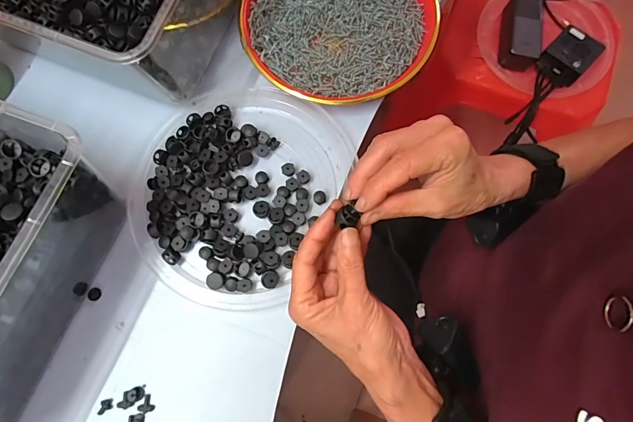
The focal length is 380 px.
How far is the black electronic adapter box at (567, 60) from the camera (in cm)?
66.3
